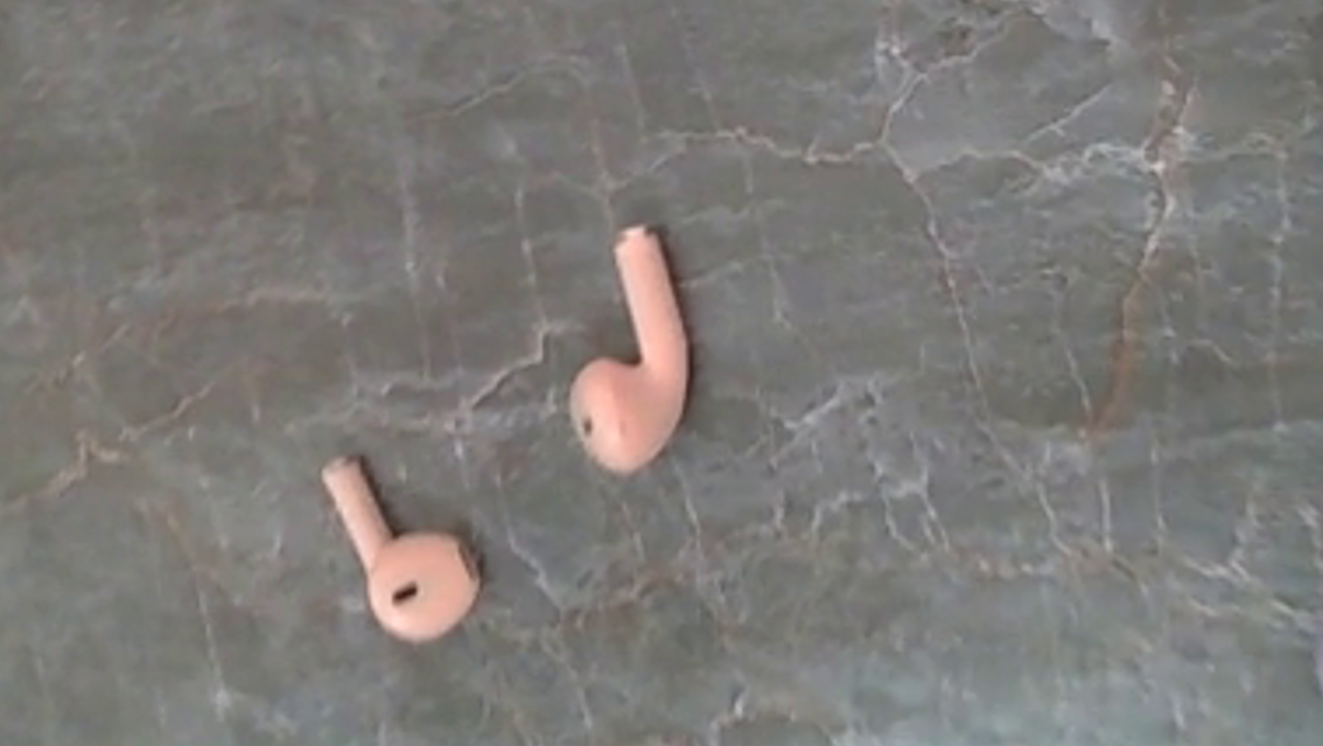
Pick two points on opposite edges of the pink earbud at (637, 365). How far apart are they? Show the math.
True size ~ 2.8 cm
Endpoints: (607, 466), (667, 268)
Size in pixels = sqrt((667 - 607)**2 + (466 - 268)**2) = 207 px
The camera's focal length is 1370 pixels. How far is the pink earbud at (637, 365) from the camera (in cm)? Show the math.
Distance = focal length * true size / size in pixels = 1370 * 2.8 / 207 = 18.5 cm
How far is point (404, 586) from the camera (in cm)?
20.5
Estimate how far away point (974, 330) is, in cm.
16.7
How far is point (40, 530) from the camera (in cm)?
26.7
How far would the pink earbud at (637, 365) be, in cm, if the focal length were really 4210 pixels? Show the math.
Distance = focal length * true size / size in pixels = 4210 * 2.8 / 207 = 56.9 cm
